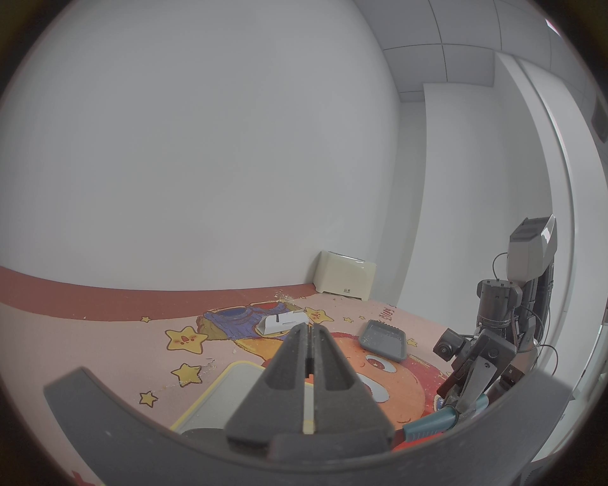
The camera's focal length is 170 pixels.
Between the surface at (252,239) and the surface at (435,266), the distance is 1281 millimetres.
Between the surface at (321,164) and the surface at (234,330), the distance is 590 millimetres.
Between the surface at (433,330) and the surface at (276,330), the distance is 526 millimetres.
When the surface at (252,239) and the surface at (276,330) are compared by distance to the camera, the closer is the surface at (276,330).
